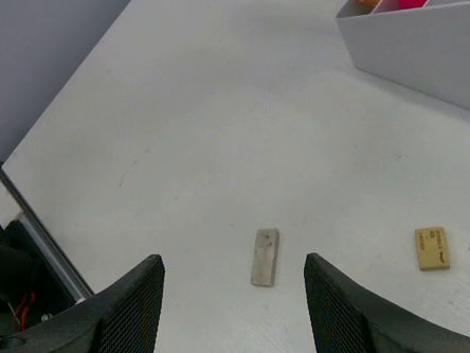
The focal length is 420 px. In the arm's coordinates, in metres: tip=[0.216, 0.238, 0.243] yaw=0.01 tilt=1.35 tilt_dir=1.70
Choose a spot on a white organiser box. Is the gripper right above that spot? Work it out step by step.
White organiser box: at (437, 48)
Going straight down, the gripper lands at: (370, 335)
Gap right in the picture: about 0.094 m
Gap up in the picture: about 0.197 m
Picture right, in the arm's axes = (cos(yaw), sin(yaw)) = (cos(0.01), sin(0.01)) = (1.000, 0.010)
Picture up, in the arm's axes = (-sin(yaw), cos(yaw)) = (-0.010, 1.000)
Move = gap right * picture right + gap up * picture up = 0.094 * (1.000, 0.010) + 0.197 * (-0.010, 1.000) = (0.092, 0.198) m
New position = tip + move = (0.216, 0.238) + (0.092, 0.198) = (0.308, 0.436) m
Length of the move = sqrt(0.092^2 + 0.198^2) = 0.218 m
Lined up (within 0.02 m)? 0.218 >= 0.02, so no
